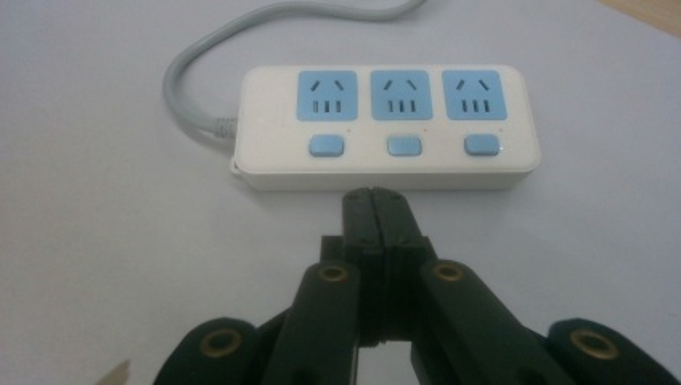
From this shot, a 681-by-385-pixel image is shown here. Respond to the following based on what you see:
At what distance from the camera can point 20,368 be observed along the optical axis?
0.180 m

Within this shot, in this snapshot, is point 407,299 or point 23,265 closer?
point 407,299

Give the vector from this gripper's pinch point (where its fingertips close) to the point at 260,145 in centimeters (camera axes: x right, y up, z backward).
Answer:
(-5.2, 3.2, -7.7)

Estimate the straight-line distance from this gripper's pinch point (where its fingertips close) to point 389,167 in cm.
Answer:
7.8

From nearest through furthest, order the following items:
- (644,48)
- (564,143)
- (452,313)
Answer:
(452,313), (564,143), (644,48)

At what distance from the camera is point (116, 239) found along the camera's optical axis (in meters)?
0.203

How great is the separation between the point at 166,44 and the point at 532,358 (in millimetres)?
285

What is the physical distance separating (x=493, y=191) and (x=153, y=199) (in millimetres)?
207

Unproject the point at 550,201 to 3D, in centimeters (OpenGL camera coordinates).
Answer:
(12.7, -0.5, -21.1)

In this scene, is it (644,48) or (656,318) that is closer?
(656,318)

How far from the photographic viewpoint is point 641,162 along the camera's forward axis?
0.219 m

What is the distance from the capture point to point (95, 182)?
215 mm

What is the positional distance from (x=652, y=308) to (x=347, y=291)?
21.4 cm

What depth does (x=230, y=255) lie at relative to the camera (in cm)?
19.9

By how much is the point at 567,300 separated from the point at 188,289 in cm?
21.0

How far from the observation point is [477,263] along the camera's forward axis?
19.8 centimetres

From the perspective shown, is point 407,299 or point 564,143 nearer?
point 407,299

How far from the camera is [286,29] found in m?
0.254

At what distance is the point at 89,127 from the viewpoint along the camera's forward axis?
0.748 ft

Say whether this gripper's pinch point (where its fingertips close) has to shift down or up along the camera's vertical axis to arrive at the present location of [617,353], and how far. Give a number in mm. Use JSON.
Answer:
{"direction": "down", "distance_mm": 18}

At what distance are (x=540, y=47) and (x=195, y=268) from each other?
0.904 feet

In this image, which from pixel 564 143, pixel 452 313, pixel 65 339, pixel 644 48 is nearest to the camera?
pixel 452 313

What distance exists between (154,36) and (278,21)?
0.091m

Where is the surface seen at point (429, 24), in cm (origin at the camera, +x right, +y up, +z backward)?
(6.6, 12.4, -25.6)

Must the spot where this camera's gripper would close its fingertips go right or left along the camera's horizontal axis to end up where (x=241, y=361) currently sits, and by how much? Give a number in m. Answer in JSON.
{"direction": "left", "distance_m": 0.024}

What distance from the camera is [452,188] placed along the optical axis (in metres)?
0.205

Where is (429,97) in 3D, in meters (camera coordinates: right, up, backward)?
(0.051, 0.054, -0.199)
